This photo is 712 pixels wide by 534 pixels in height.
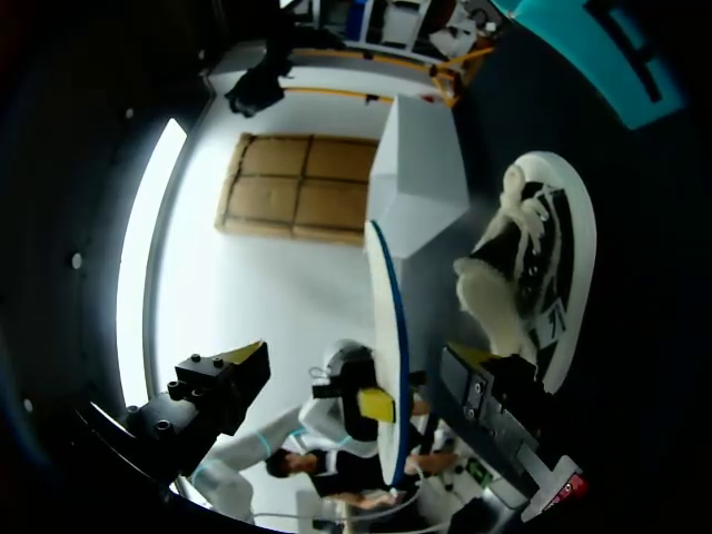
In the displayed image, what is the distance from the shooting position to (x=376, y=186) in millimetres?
721

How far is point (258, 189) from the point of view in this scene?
149.5 cm

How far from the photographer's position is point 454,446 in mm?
1222

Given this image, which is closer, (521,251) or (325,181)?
(521,251)

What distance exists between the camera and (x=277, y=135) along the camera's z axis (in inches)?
61.59

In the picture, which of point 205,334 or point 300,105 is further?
point 300,105

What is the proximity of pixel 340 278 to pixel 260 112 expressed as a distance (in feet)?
5.450

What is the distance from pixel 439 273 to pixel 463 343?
6.89 inches

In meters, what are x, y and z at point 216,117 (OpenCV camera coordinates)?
(-1.373, -1.427, 1.675)

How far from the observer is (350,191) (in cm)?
150.7

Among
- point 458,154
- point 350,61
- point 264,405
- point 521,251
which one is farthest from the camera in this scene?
point 350,61

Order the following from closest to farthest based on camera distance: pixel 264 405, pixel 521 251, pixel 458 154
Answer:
pixel 521 251 → pixel 458 154 → pixel 264 405

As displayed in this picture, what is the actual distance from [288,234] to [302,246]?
13.6cm

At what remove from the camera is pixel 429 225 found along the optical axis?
0.473 meters

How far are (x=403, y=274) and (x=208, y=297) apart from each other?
1.437m

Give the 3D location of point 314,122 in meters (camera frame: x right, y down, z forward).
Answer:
(-0.356, -1.169, 1.698)

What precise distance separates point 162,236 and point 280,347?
1.378m

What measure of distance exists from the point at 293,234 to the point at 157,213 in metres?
1.158

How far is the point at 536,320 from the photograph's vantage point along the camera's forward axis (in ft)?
0.450

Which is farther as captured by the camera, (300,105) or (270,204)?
(300,105)

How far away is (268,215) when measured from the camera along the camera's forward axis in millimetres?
1476

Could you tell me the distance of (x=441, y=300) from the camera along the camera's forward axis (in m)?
0.462

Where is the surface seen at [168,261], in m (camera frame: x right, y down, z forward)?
(-1.527, -0.012, 1.468)
